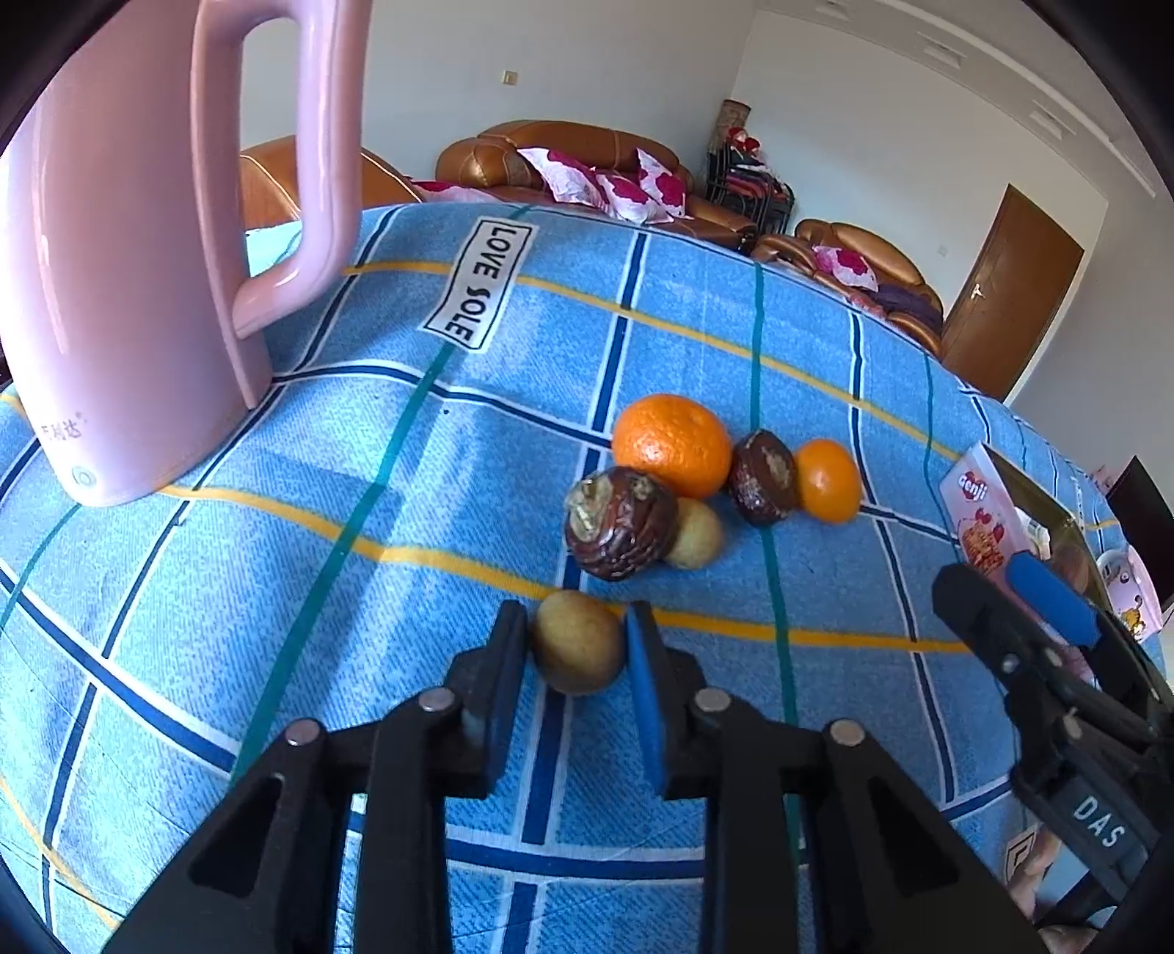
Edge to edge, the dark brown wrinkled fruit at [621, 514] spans four centimetres.
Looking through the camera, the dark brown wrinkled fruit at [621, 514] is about thirteen centimetres away.
